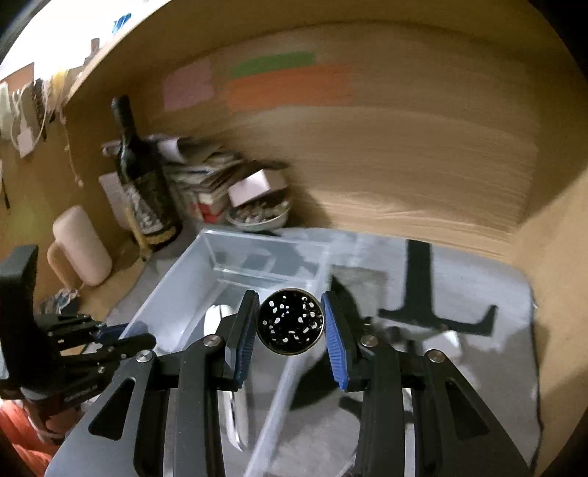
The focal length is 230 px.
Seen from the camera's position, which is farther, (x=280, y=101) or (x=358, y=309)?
(x=280, y=101)

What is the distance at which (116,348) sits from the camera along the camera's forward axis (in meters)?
0.133

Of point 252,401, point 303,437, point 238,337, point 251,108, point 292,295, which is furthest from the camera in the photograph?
point 251,108

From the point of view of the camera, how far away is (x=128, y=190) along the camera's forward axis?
0.867ft

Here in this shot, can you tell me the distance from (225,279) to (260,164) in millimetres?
189

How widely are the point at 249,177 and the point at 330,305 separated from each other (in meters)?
0.277

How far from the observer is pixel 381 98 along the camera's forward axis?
0.246 m

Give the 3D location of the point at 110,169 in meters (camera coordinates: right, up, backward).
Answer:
(-0.380, 0.158, -0.352)

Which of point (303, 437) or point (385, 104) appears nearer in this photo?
point (303, 437)

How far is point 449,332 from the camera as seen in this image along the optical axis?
0.169 metres

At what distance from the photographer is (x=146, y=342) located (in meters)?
0.163

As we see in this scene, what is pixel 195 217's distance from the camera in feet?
1.218

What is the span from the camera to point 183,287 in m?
0.242

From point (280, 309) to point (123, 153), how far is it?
0.319 m

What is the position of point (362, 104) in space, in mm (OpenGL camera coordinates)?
(104, 197, -263)

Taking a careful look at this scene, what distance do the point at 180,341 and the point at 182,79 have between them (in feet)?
1.494

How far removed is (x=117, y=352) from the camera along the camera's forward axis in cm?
13.1

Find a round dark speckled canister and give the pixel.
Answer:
(290, 322)
